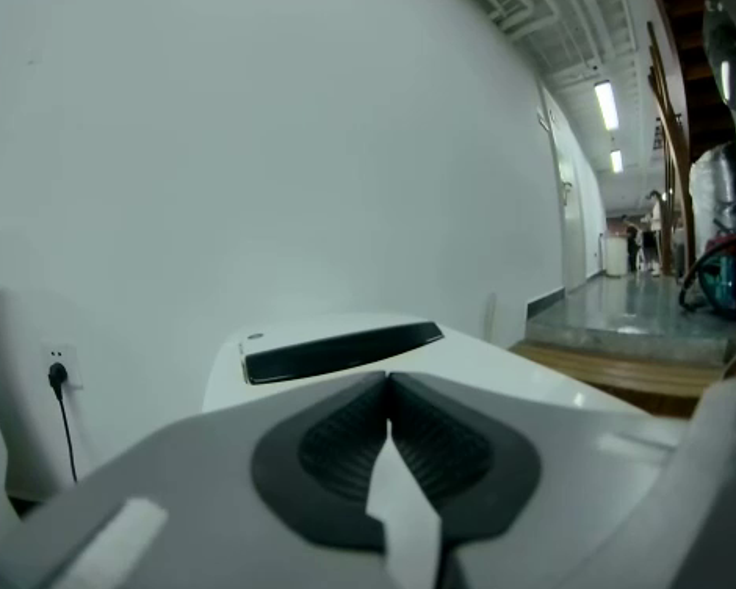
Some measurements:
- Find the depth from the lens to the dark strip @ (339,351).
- 0.303 m
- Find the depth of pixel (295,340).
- 0.311 m
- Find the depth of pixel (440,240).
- 0.712 m
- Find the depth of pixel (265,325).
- 0.460 m
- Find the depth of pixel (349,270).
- 0.551 m
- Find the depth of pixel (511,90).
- 1.024 m
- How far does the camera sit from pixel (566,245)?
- 1.602 m
